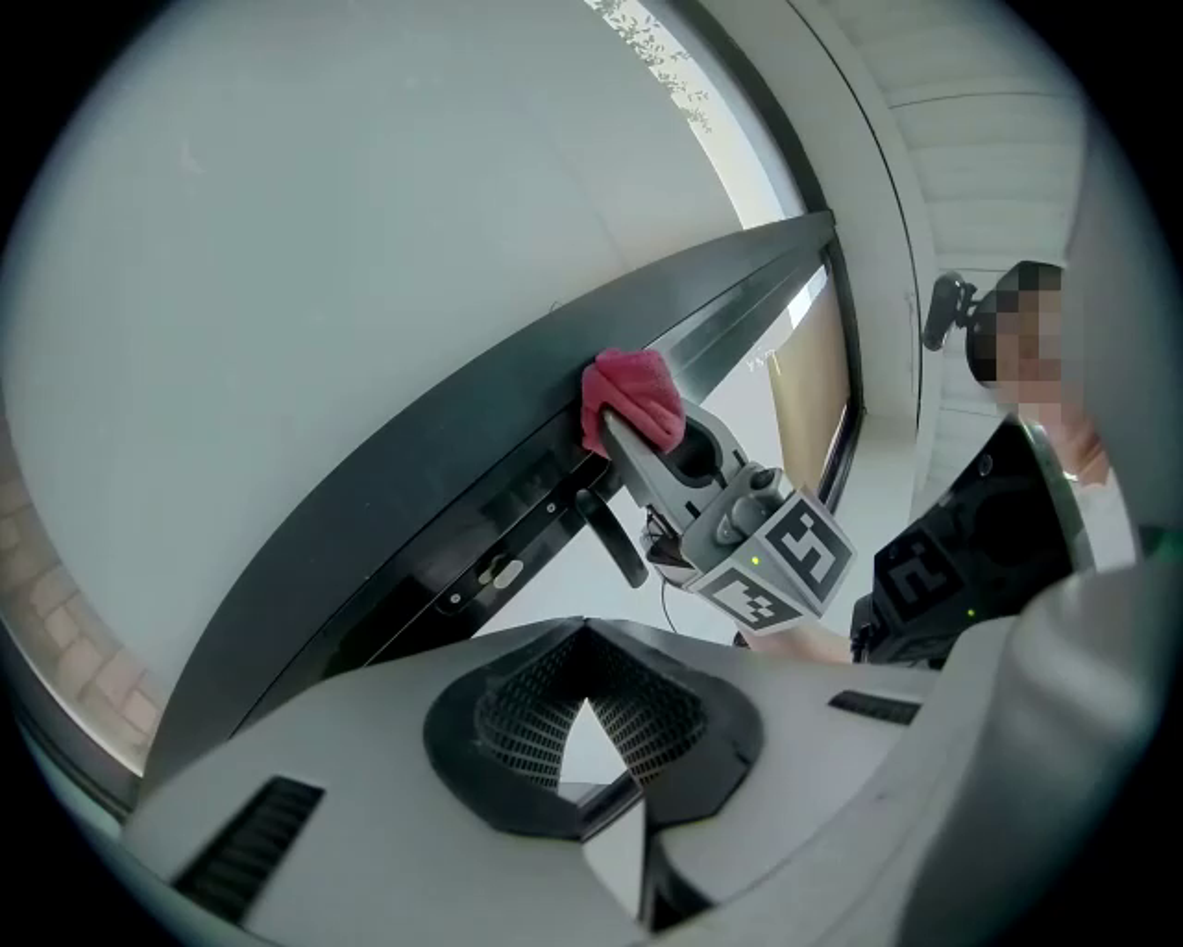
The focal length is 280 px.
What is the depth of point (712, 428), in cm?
21.1
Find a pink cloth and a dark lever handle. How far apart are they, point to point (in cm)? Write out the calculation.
Pink cloth: at (633, 394), depth ≈ 18.6 cm
Dark lever handle: at (610, 539), depth ≈ 23.2 cm
Difference in the image plane ≈ 11.1 cm
Depth difference = 23.2 - 18.6 = 4.6 cm
Total distance = √(difference in the image plane² + depth difference²) = √(11.1² + 4.6²) = 12.0 cm
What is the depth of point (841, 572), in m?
0.127
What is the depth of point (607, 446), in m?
0.200
